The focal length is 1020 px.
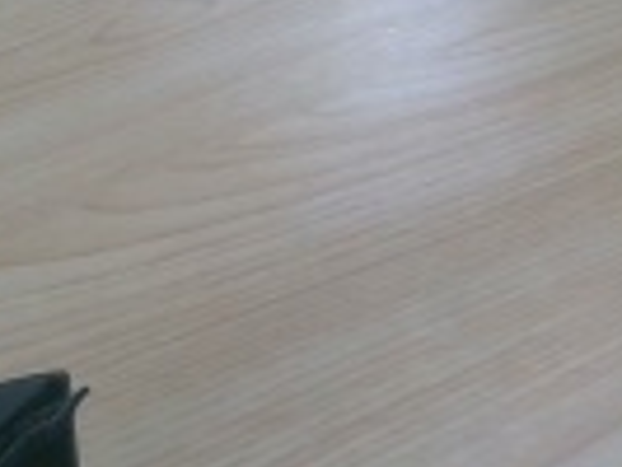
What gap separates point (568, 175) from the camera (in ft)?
0.71

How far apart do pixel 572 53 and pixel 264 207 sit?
87 millimetres

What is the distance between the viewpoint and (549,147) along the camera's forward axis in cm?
22.3

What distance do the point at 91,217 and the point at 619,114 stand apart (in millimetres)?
118

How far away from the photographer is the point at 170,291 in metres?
0.20

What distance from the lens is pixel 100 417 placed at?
0.18 meters

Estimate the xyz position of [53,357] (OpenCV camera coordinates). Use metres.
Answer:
(-0.047, 0.023, 0.191)

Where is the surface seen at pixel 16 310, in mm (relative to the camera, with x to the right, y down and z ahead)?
(-56, 15, 199)

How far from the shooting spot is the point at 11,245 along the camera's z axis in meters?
0.21

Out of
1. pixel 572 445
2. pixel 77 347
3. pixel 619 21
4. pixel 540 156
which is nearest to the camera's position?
pixel 572 445

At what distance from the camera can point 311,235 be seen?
20.8cm

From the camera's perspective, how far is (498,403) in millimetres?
178

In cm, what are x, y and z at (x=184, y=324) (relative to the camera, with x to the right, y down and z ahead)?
(-2.3, 1.8, 19.5)

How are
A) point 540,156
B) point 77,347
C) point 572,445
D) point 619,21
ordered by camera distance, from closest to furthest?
1. point 572,445
2. point 77,347
3. point 540,156
4. point 619,21

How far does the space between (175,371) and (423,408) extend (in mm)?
46

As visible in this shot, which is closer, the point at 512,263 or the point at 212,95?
the point at 512,263

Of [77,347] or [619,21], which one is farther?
[619,21]

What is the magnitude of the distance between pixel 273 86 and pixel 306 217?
1.68 inches

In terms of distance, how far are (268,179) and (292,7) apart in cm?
6.1

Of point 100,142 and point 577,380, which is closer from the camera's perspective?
point 577,380

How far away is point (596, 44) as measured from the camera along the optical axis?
0.25 metres

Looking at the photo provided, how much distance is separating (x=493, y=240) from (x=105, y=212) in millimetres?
80

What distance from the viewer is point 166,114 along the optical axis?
237 mm
